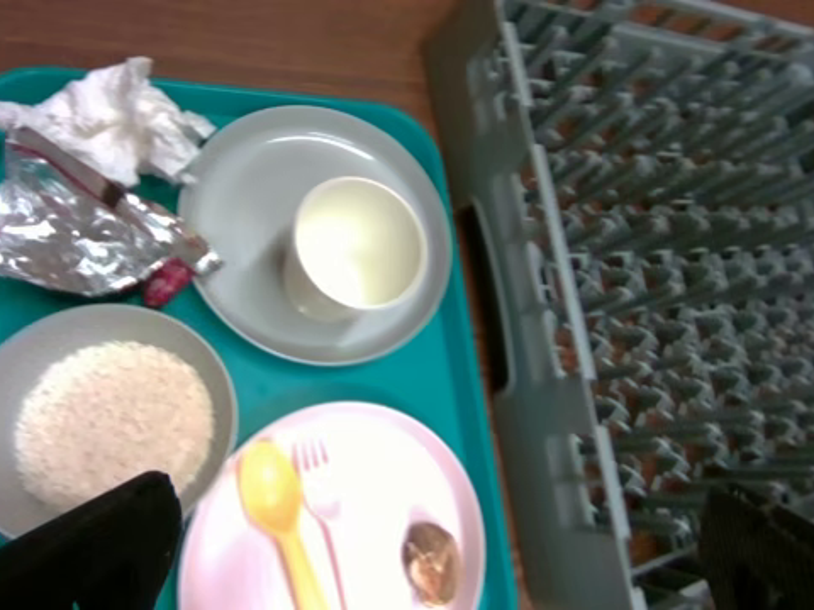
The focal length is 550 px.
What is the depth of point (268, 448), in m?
0.329
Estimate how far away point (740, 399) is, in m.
0.523
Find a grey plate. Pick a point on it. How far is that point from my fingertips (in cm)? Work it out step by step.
Where the fingertips would meet: pixel (435, 501), depth ≈ 9.5 cm
Grey plate: pixel (290, 146), depth ≈ 39.7 cm
Ahead = object depth - fingertip depth = 39.7 - 9.5 = 30.2 cm
Right of the fingertips ≈ -10.7 cm
Down from the fingertips ≈ -14.9 cm
Straight-line distance = √(ahead² + right² + down²) = √(30.2² + (-10.7)² + (-14.9)²) = 35.3 cm
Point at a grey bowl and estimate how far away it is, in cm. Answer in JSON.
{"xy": [90, 324], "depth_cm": 29.1}
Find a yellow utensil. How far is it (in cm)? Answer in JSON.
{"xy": [272, 493], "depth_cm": 32.8}
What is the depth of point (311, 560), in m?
0.334
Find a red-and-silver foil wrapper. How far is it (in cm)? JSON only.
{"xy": [83, 246], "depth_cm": 29.5}
